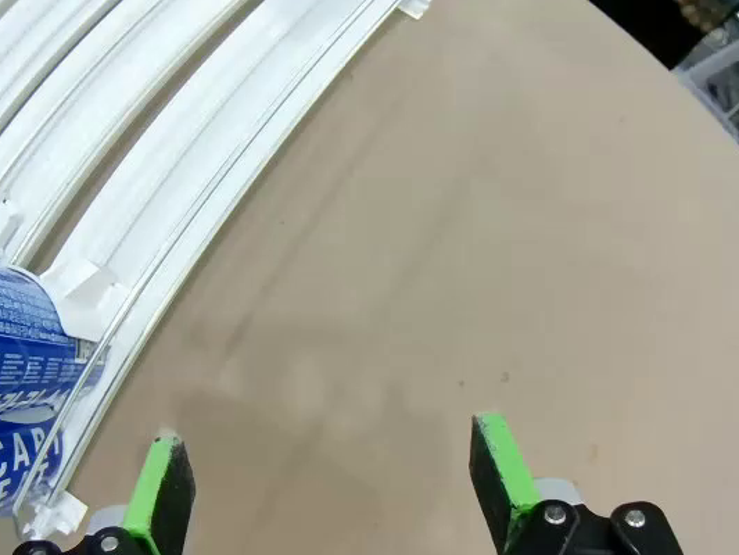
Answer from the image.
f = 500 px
### Tell me which of the point at 345,391 and the point at 519,185 is more distant from the lens.
a: the point at 345,391 b: the point at 519,185
b: the point at 519,185

### What is the distance between the camera and the point at 272,509?
a: 449 mm b: 226 mm c: 319 mm
b: 226 mm

### Estimate how far from the lens the point at 171,416 is.
a: 416 mm b: 224 mm
b: 224 mm

### Could you estimate how far the point at 387,319 is from the camera?
a: 447 mm b: 257 mm
b: 257 mm

### Estimate, in the real 3D scene, the distance from the point at 387,319 to the point at 272,509.
a: 113 mm b: 80 mm
a: 113 mm

### In this picture, how far from the camera is the point at 487,541?
a: 131 mm b: 247 mm
b: 247 mm

### Camera-to-point at 132,53 range?
a: 517 mm b: 244 mm
b: 244 mm

